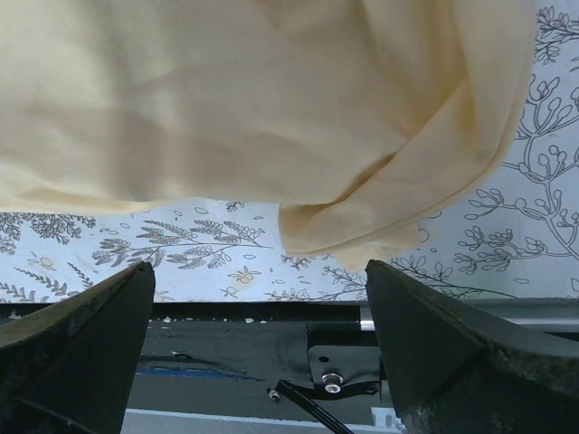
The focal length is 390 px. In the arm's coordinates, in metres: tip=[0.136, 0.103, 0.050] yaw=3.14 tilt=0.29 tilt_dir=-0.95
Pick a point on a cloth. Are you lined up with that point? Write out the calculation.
Cloth: at (330, 108)
Spot straight below the gripper: (276, 206)
Error right in the picture ~ 0.021 m
Error up in the picture ~ 0.048 m
Picture right, in the arm's axes = (cos(yaw), sin(yaw)) = (cos(3.14), sin(3.14)) = (-1.000, 0.002)
Picture up, in the arm's axes = (-sin(yaw), cos(yaw)) = (-0.002, -1.000)
Move = error right * picture right + error up * picture up = 0.021 * (-1.000, 0.002) + 0.048 * (-0.002, -1.000) = (-0.021, -0.048) m
Target = tip + move = (0.136, 0.103) + (-0.021, -0.048) = (0.115, 0.055) m
Length of the move = sqrt((-0.021)**2 + (-0.048)**2) = 0.052 m
Lined up (within 0.02 m)? 0.052 >= 0.02, so no
